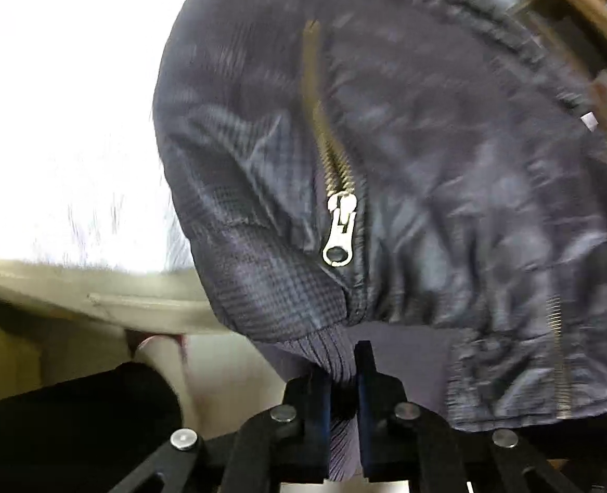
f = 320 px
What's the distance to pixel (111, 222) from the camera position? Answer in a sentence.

Seen from the camera, pixel (111, 222) lies at a depth of 14.9 cm.

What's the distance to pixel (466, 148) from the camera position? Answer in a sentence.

Seen from the camera, pixel (466, 148) lies at a depth of 17.3 cm.

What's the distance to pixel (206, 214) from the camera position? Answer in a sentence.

Seen from the camera, pixel (206, 214) lies at a depth of 12.3 cm.

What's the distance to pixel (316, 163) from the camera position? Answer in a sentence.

Seen from the camera, pixel (316, 163) lies at a depth of 15.0 cm.

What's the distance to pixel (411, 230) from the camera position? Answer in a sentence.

Seen from the camera, pixel (411, 230) lies at a depth of 15.2 cm.

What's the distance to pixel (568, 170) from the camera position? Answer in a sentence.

Seen from the camera, pixel (568, 170) lies at a depth of 18.8 cm.

